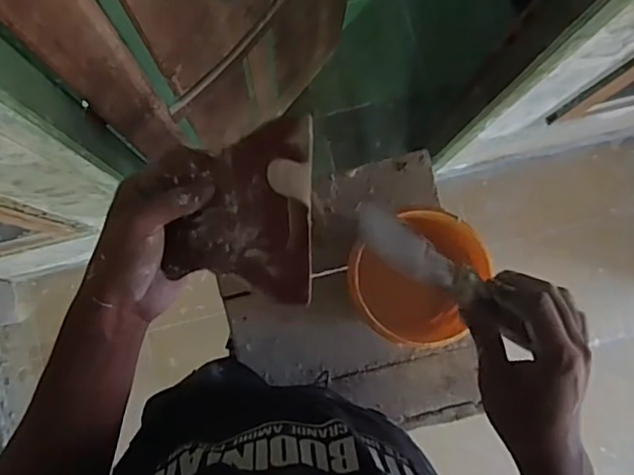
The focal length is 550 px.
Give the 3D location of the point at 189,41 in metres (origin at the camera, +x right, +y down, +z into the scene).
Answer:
(-0.243, -0.370, 1.003)

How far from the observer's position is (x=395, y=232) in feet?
1.26

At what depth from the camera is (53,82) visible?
753 millimetres

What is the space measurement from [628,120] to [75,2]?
176.6 cm

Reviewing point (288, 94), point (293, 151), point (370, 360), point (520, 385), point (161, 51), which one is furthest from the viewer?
point (288, 94)

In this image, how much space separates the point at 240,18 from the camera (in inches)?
44.07

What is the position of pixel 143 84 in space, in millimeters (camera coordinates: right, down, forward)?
(-315, -276, 953)

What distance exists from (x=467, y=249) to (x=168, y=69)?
654 millimetres

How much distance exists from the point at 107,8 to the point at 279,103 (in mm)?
1098

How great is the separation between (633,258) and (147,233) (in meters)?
1.95

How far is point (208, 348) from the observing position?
6.119 ft

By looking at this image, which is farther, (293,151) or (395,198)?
(395,198)

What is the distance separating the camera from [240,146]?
368 millimetres

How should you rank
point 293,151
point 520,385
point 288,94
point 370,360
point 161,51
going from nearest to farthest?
1. point 293,151
2. point 520,385
3. point 370,360
4. point 161,51
5. point 288,94

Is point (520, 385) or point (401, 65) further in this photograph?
point (401, 65)

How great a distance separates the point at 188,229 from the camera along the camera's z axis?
0.37 m

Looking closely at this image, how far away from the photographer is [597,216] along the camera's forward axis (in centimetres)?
193.2

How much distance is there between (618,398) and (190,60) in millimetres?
1764

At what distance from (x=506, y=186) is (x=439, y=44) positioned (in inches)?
20.45

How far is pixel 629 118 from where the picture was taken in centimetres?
185.0

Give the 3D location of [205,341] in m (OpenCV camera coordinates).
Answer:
(-0.389, 0.358, 1.871)

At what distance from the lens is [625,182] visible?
191.4cm

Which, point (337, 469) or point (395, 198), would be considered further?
point (395, 198)
